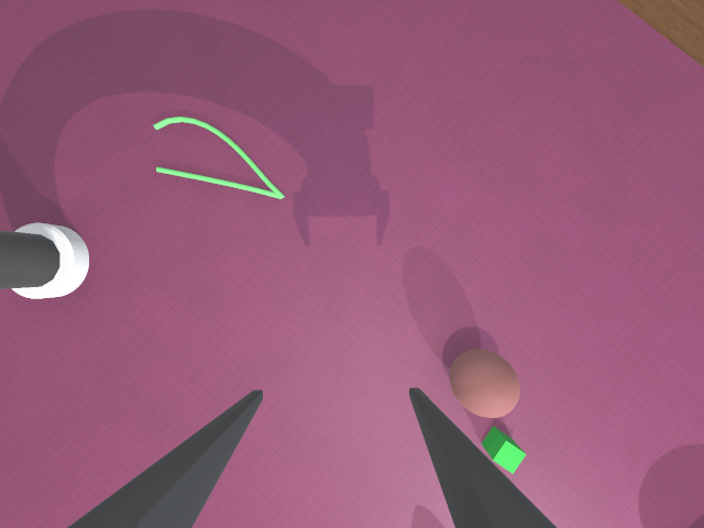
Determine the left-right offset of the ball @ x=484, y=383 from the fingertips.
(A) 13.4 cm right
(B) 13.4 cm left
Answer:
A
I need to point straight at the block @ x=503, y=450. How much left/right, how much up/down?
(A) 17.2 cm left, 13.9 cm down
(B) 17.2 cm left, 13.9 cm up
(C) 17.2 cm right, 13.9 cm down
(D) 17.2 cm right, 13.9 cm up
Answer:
C
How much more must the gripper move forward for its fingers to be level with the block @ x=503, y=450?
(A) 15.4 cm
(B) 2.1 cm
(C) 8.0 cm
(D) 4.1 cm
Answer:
A
